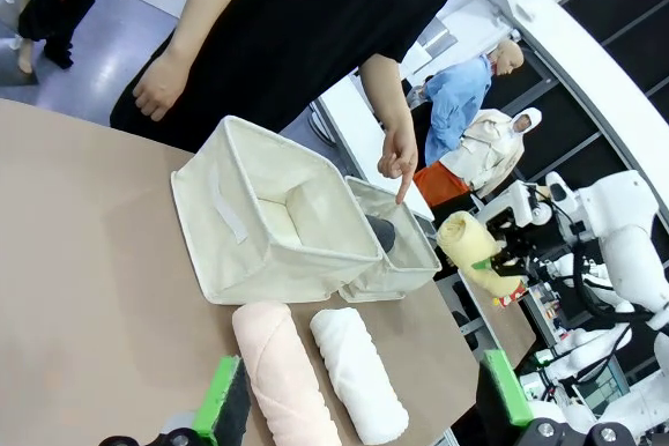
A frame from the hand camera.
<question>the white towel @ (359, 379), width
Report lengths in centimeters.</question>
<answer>8.1 centimeters</answer>
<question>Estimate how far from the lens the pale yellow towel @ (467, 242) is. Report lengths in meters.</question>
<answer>0.679 meters</answer>
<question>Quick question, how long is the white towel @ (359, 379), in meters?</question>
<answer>0.213 meters</answer>
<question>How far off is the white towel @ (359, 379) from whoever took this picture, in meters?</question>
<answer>0.575 meters</answer>
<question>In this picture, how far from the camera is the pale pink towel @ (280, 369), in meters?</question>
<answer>0.459 meters</answer>
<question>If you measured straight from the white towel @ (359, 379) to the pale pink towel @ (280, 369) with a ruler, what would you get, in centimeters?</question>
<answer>15.5 centimeters</answer>
